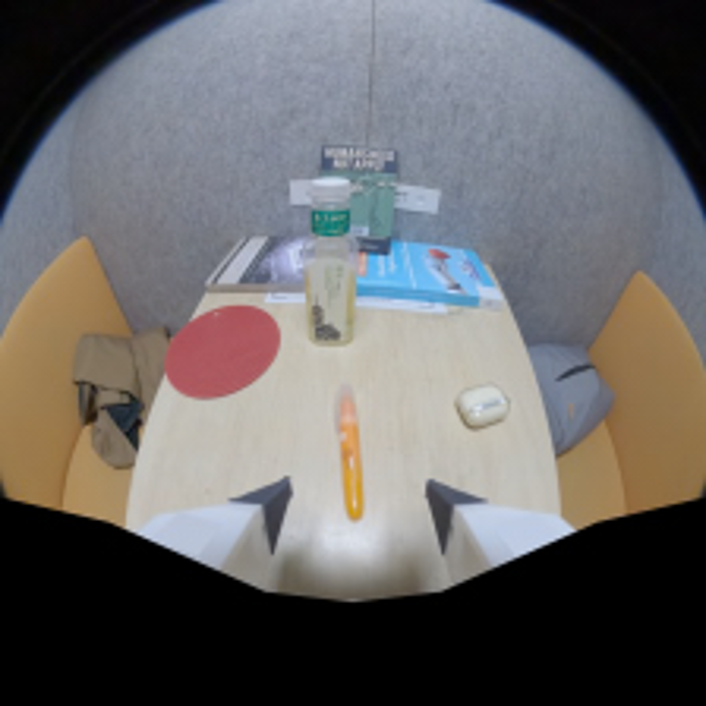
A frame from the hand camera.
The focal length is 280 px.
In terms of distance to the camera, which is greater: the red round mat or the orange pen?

The red round mat

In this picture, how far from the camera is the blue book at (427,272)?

About 0.455 m

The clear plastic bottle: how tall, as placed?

About 0.198 m

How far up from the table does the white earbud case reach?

About 0.026 m

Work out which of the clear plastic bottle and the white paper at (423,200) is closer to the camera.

The clear plastic bottle

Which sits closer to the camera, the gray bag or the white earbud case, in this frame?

The white earbud case

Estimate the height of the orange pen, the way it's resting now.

About 0.022 m

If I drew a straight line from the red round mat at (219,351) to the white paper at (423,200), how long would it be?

About 0.459 m

